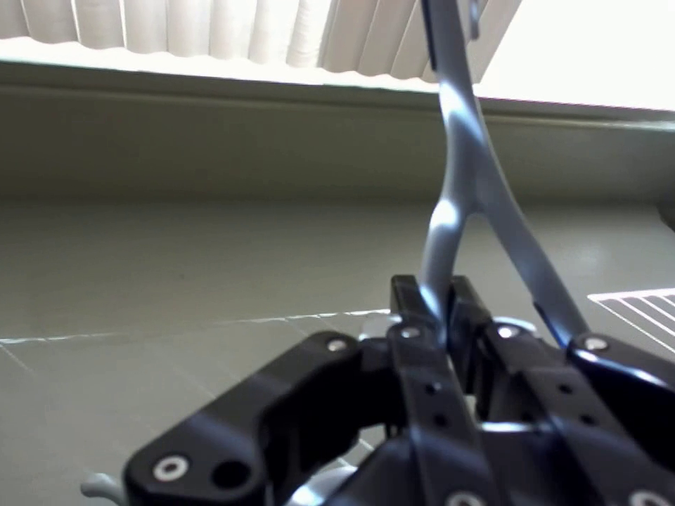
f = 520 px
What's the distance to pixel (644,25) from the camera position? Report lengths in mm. 323 millimetres
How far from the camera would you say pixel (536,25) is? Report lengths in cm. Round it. 31 centimetres
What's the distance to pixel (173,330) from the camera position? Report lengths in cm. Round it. 29 centimetres
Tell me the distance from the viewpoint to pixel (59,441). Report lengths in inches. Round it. 9 inches
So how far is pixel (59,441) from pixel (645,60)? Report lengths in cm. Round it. 41 centimetres
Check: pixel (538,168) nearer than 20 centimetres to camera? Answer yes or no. no
